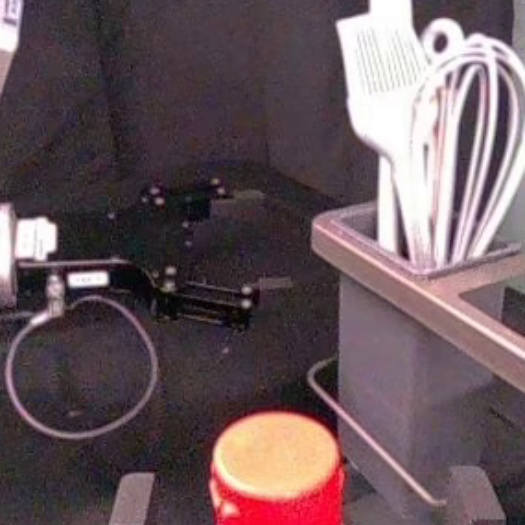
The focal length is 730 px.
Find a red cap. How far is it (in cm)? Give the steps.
Position in the image: (277, 474)
Edge pixels: (210, 492), (339, 492)
Size in the image = 339 - 210 = 129 px
Physical size: about 2.8 cm
Distance = focal length * physical size / size in the image = 730 * 2.8 / 129 = 15.8 cm
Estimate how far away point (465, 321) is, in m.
0.235
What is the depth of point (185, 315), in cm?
39.3
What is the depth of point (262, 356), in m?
0.505
